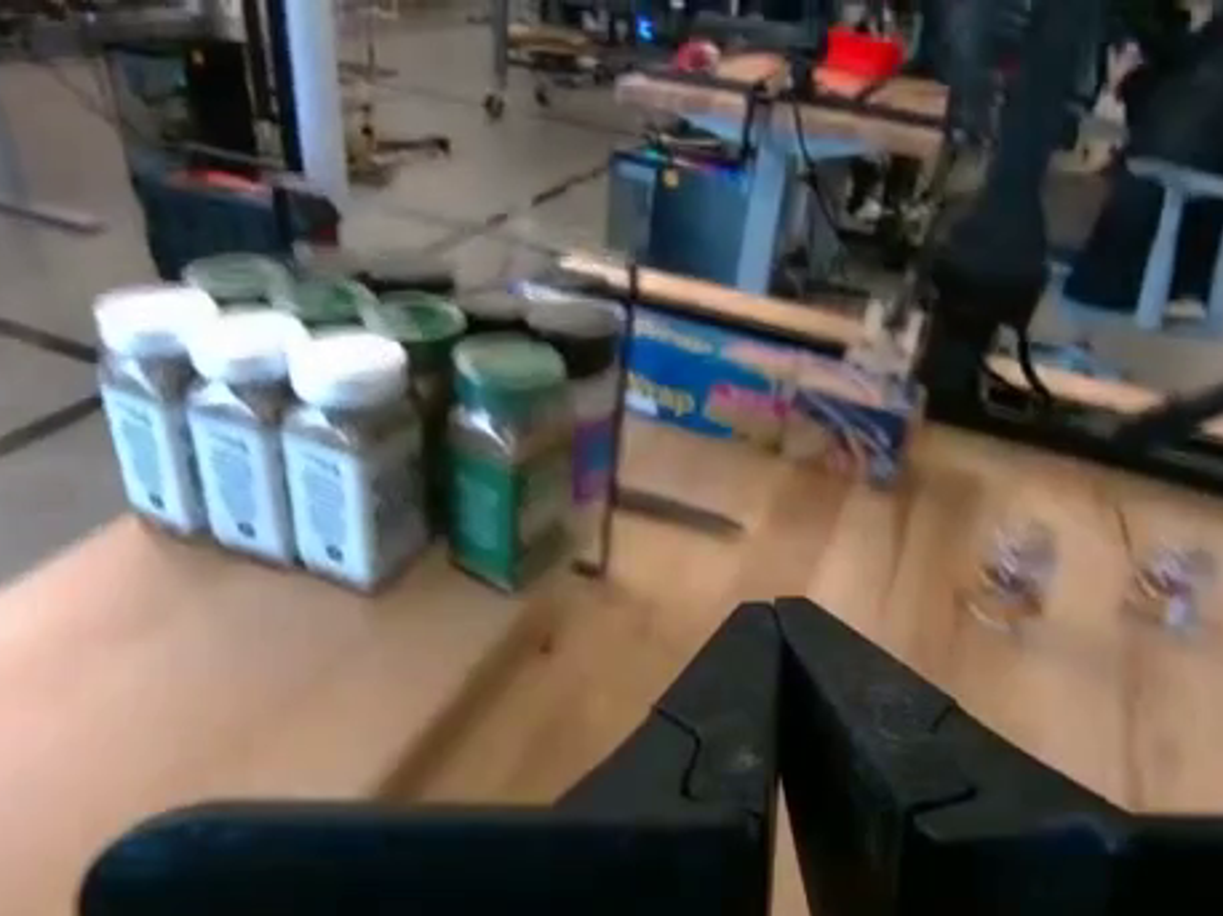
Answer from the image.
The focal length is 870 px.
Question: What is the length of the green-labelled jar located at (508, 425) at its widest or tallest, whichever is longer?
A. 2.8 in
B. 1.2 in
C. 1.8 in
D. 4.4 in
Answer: D

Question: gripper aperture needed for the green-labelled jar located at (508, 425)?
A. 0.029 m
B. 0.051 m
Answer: B

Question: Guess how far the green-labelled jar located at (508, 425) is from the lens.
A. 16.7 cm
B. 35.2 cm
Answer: B

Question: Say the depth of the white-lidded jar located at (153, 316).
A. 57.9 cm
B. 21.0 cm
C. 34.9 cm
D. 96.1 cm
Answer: C

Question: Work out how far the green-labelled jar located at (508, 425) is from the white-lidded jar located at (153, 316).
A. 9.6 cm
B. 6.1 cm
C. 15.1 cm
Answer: C

